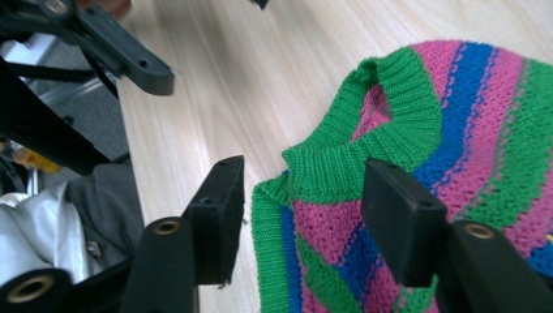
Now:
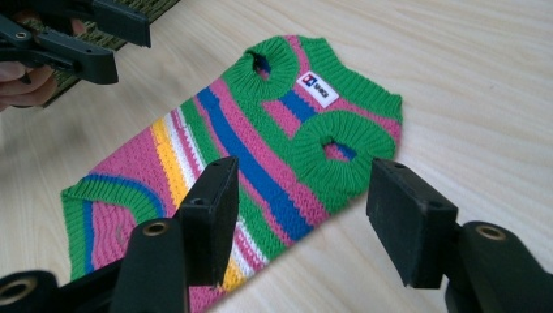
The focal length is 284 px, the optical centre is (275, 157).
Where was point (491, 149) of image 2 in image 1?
out of view
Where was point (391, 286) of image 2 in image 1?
out of view
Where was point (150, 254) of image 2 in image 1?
on the gripper
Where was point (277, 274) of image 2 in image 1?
out of view
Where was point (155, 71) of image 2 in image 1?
out of view
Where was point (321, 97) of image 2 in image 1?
out of view
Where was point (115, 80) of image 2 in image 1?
moved
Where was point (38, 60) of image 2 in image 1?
moved
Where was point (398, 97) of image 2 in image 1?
out of view
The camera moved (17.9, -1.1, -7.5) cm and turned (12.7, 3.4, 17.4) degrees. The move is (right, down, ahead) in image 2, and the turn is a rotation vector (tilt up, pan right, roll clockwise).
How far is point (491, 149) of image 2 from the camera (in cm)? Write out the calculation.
In image 1: out of view, so can't triangulate
Estimated depth ≈ 16.3 cm
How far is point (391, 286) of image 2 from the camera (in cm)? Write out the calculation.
In image 1: out of view, so can't triangulate
Estimated depth ≈ 14.8 cm
